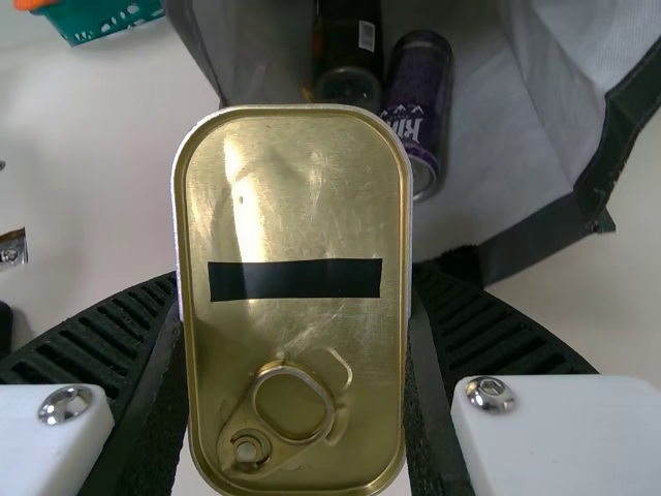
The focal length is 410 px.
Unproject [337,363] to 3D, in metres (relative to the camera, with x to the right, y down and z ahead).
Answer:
(0.001, 0.027, 0.095)

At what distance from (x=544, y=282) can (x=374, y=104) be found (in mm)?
193

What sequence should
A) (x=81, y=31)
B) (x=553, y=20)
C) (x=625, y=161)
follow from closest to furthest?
1. (x=625, y=161)
2. (x=553, y=20)
3. (x=81, y=31)

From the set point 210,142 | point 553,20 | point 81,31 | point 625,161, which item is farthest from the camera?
point 81,31

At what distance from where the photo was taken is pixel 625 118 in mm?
182

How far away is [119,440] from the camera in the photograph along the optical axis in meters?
0.064

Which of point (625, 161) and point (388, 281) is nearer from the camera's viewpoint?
point (388, 281)

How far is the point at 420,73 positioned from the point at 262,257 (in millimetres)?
274

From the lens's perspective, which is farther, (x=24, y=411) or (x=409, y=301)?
(x=409, y=301)

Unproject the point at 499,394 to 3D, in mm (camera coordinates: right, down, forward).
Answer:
(26, 23, 63)

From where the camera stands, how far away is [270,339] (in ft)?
0.309

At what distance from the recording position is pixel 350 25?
34.2cm

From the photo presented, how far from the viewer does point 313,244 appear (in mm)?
92

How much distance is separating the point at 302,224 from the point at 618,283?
0.986 ft

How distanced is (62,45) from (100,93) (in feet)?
0.347

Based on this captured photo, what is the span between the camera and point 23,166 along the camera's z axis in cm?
38.3

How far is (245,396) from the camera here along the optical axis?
0.095 m

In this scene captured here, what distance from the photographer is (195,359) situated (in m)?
0.094

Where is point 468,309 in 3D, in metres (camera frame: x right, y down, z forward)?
(0.032, 0.014, 0.093)

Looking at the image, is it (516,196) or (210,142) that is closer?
(210,142)

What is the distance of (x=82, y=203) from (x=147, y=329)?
12.95 inches

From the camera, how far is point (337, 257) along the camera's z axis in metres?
0.093

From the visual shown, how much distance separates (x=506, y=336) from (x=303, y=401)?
48 mm
